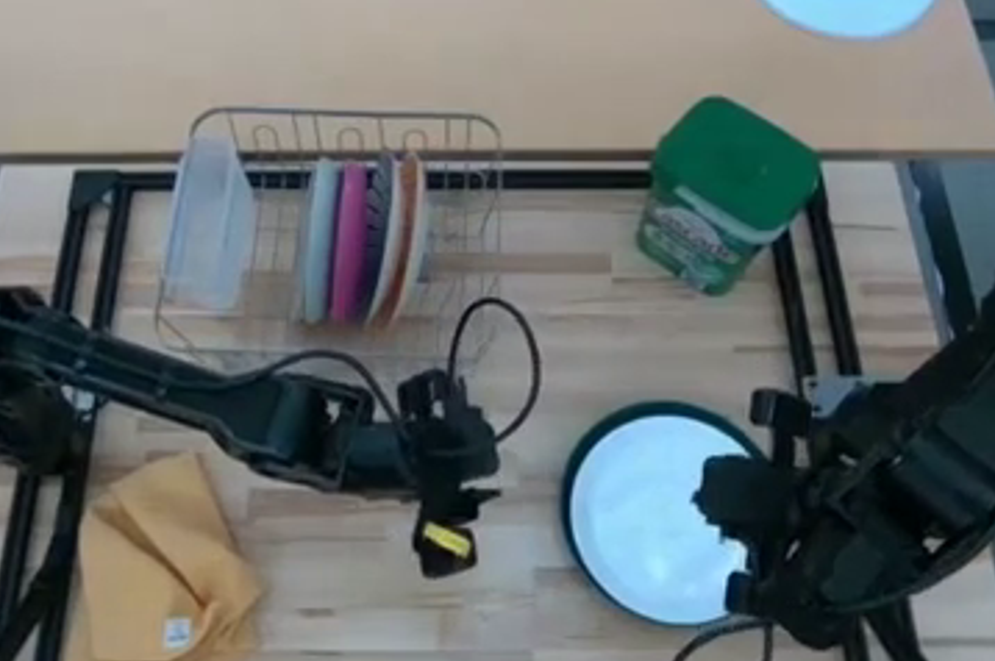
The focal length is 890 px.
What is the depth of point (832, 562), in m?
0.58
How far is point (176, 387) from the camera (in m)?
0.66
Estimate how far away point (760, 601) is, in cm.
67.5
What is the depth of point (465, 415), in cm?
74.1
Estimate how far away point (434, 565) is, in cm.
75.2
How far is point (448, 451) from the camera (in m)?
0.67
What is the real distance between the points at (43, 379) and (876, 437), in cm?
77.4
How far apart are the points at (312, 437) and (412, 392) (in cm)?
16.2
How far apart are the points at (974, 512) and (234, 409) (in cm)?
49.6
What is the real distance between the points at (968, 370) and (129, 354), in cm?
71.3
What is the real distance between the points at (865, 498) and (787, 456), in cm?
13.3
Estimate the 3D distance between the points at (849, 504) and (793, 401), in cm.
14.3
